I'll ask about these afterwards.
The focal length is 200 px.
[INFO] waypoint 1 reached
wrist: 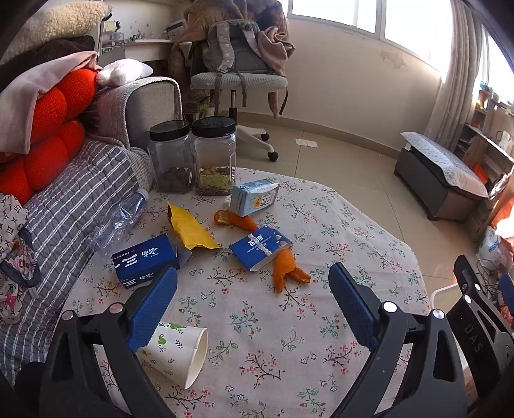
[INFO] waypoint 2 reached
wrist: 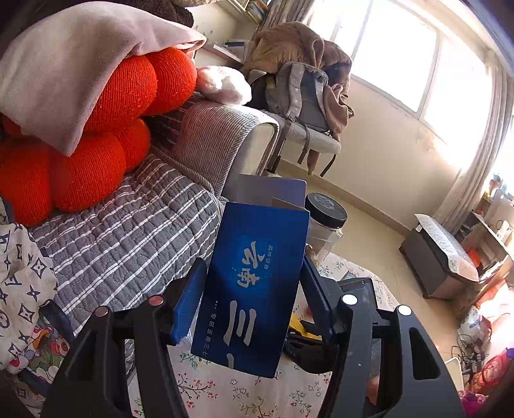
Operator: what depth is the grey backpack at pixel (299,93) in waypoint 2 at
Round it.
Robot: 34 inches
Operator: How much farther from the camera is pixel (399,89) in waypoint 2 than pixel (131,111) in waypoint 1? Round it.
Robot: 31 inches
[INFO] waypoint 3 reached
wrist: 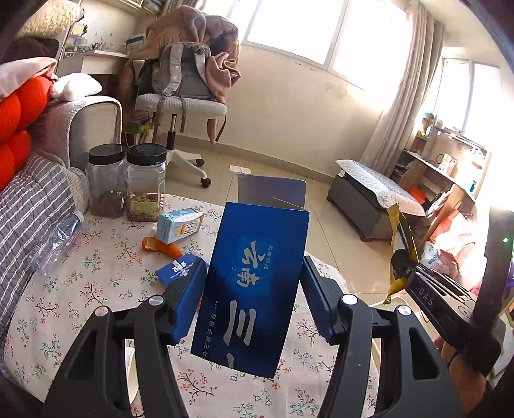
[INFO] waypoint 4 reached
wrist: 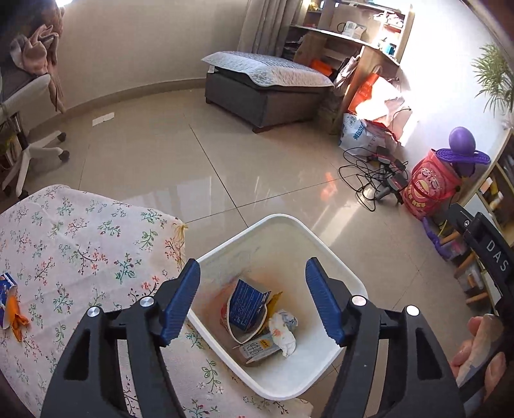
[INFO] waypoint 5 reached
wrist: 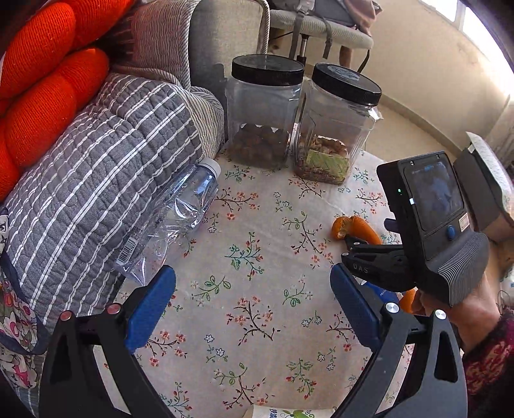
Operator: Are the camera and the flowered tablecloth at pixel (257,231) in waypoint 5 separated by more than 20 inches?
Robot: no
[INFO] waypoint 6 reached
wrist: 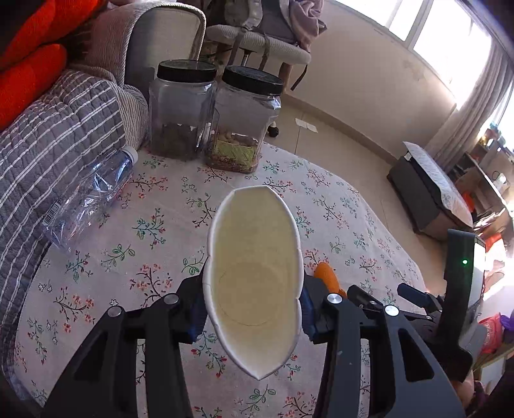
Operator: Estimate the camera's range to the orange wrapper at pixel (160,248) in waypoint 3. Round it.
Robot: 14 inches
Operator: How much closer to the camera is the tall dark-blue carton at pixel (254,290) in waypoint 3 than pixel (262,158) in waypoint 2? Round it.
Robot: 15 inches
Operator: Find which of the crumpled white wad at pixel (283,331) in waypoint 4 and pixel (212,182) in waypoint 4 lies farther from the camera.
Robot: pixel (212,182) in waypoint 4
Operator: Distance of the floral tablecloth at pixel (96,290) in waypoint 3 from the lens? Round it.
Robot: 9 inches
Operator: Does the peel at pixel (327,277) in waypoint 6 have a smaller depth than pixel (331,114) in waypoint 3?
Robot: yes
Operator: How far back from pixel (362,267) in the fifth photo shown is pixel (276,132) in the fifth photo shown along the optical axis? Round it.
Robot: 4 inches
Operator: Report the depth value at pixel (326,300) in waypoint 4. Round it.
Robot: 3 inches
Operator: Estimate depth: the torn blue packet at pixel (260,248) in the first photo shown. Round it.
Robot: 13 inches
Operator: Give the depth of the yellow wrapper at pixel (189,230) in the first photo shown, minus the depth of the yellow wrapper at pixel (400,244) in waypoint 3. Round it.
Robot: 6 inches
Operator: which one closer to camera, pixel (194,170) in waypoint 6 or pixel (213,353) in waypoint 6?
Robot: pixel (213,353) in waypoint 6
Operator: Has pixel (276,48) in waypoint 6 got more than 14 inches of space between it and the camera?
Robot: yes
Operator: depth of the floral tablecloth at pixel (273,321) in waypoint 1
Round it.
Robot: 10 inches
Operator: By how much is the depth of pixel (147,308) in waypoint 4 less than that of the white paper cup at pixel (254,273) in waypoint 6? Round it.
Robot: 1 inch
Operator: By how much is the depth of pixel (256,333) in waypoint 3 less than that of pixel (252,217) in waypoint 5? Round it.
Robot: 7 inches
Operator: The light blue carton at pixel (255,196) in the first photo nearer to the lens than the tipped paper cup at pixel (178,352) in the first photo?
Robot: no
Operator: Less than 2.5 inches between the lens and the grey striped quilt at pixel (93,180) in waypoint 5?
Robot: no
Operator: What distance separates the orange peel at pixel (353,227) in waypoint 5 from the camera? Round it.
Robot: 9 inches
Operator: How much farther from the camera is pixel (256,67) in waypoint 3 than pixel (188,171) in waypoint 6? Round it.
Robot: 43 inches
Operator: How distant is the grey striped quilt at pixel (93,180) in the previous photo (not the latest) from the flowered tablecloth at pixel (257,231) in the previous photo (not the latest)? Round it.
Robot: 8 inches
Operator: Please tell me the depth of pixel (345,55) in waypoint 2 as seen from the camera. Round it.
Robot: 33 inches
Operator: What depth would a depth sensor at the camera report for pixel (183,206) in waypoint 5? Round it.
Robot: 8 inches
